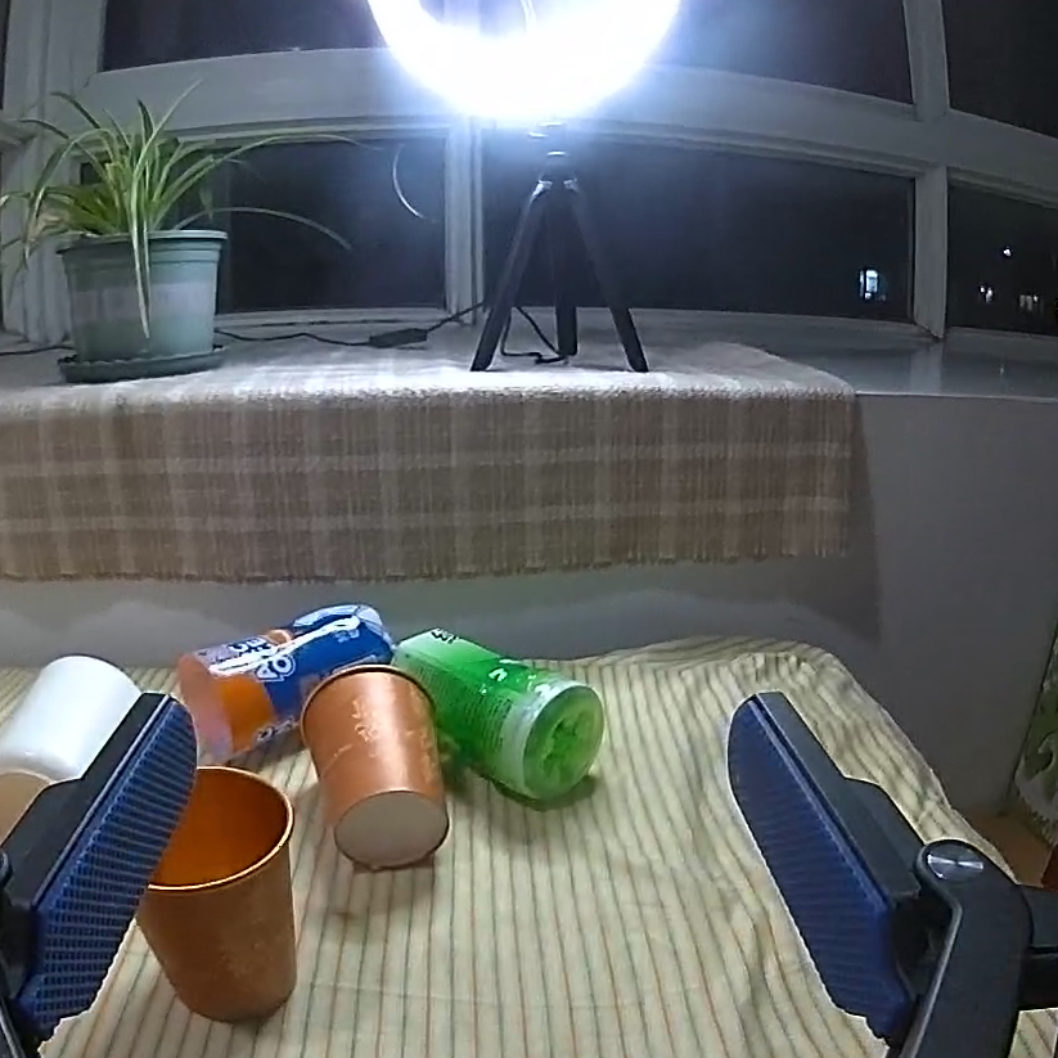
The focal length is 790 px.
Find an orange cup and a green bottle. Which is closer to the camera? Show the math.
Orange cup: at (217, 903), depth ≈ 22.1 cm
Green bottle: at (525, 728), depth ≈ 36.8 cm
Comparison: 22.1 < 36.8
Answer: orange cup
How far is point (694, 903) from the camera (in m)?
0.302
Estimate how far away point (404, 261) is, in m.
1.251
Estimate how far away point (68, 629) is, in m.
0.539
